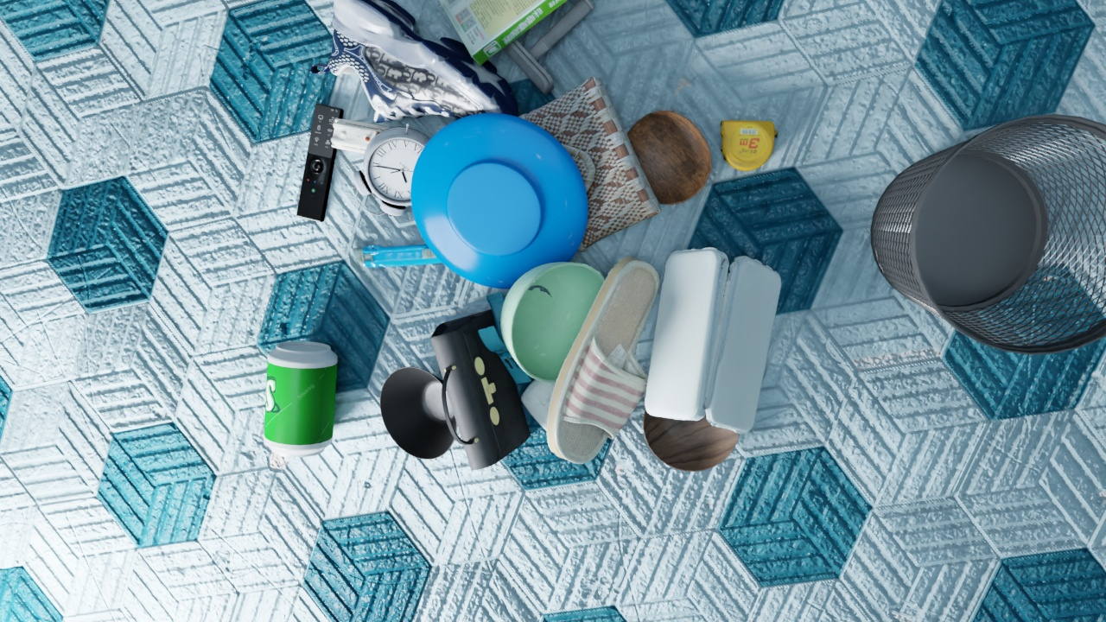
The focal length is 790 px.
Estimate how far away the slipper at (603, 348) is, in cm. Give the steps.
Edges: (652, 265), (563, 459)
True span across the view ≈ 25.9 cm
Span in the image = √((652 - 563)² + (459 - 265)²) = 213 px
Distance from the camera = focal length · true span / span in the image = 790 · 25.9 / 213 = 96.1 cm
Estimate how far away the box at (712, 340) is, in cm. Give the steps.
Edges: (718, 250), (685, 421)
True span across the view ≈ 21.2 cm
Span in the image = √((718 - 685)² + (421 - 250)²) = 174 px
Distance from the camera = focal length · true span / span in the image = 790 · 21.2 / 174 = 96.3 cm
